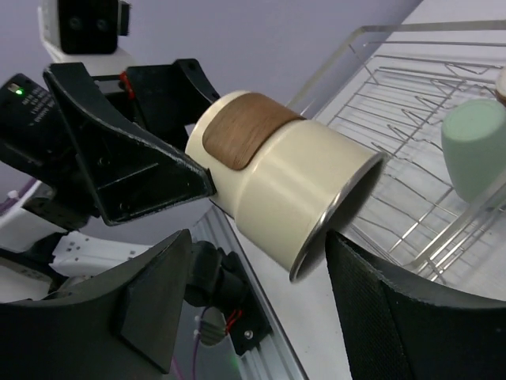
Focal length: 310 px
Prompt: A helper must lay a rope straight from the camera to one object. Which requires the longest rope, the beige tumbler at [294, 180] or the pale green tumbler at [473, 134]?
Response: The pale green tumbler

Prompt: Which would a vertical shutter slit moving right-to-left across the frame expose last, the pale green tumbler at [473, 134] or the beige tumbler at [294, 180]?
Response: The beige tumbler

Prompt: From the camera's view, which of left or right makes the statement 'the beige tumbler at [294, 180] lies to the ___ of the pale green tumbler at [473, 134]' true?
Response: Left

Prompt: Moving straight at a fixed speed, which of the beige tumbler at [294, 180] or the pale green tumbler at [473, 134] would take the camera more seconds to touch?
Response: The pale green tumbler

